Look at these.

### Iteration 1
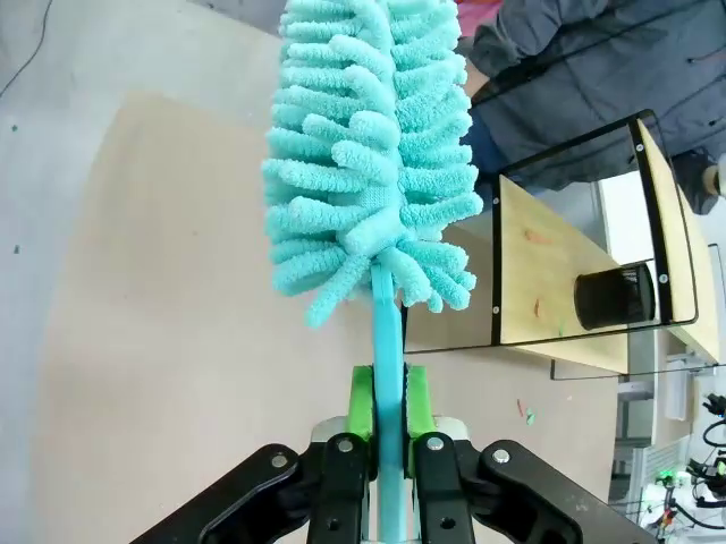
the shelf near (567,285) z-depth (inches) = 19.9

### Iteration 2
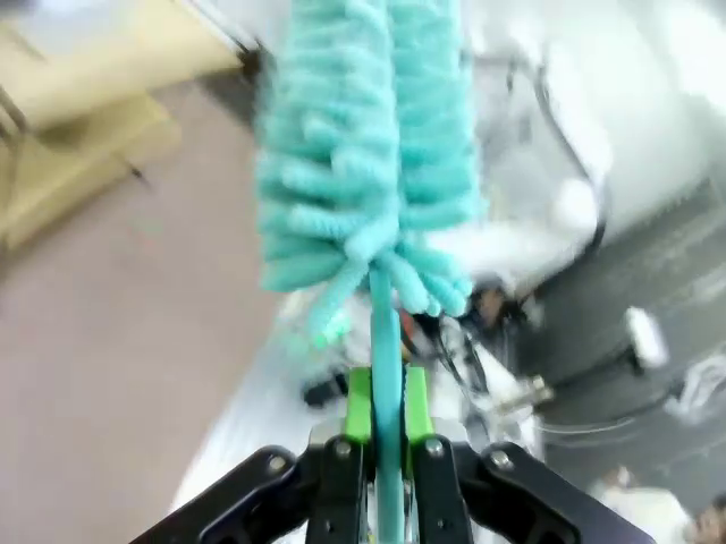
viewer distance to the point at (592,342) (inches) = 107.4
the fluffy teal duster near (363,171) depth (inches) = 4.4
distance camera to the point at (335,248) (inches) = 4.9
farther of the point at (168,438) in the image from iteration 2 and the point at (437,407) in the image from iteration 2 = point at (437,407) in the image from iteration 2
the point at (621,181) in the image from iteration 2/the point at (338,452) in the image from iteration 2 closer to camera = point at (338,452) in the image from iteration 2
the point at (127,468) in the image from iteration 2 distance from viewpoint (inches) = 17.9
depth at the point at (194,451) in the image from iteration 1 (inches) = 14.1
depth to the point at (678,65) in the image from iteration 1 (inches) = 18.0
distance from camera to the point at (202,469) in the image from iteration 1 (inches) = 14.1
